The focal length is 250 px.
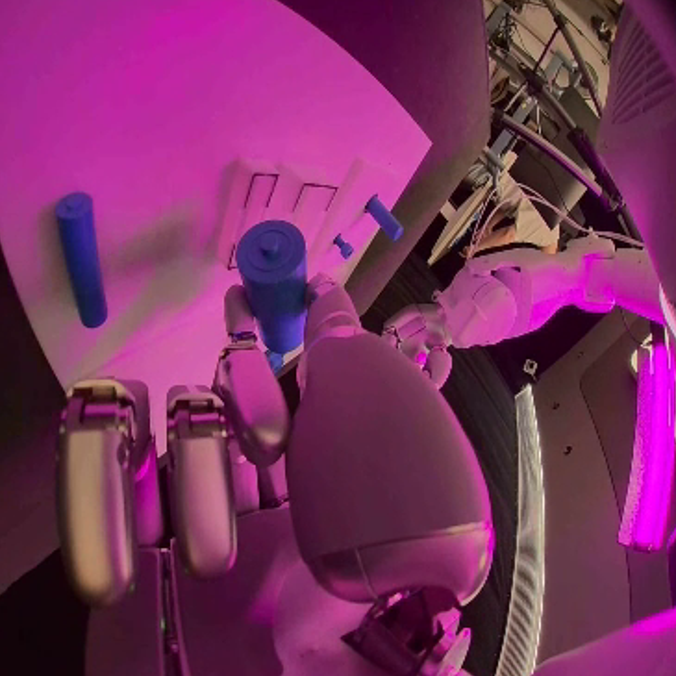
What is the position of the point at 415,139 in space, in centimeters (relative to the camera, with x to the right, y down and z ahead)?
(9.3, -17.9, 24.8)

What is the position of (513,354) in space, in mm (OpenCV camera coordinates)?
(2153, 124, 2670)

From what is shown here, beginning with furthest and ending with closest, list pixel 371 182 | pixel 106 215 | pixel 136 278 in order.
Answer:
pixel 371 182
pixel 136 278
pixel 106 215

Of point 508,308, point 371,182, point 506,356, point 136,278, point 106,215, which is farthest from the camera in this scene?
point 506,356

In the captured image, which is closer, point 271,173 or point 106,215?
point 106,215

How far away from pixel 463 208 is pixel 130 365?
183.9cm

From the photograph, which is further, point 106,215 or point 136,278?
point 136,278

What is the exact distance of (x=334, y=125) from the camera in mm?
146

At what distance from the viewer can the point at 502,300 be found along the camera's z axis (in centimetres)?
32.3

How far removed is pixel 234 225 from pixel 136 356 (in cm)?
10.1

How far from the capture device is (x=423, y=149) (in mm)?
281

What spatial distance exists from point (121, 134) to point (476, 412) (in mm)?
2343

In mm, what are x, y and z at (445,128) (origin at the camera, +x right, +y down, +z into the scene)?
(156, -231, 292)

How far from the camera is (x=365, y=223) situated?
0.953ft

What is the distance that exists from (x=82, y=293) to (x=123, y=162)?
0.151 ft

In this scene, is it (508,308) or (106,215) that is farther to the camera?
(508,308)

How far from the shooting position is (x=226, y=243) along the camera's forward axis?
135 mm

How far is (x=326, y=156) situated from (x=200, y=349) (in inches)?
6.45

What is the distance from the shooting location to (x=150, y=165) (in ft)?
0.246

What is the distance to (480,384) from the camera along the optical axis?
86.95 inches

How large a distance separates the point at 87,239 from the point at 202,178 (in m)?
0.060

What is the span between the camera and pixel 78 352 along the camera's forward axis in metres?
0.089

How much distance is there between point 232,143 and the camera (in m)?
0.101
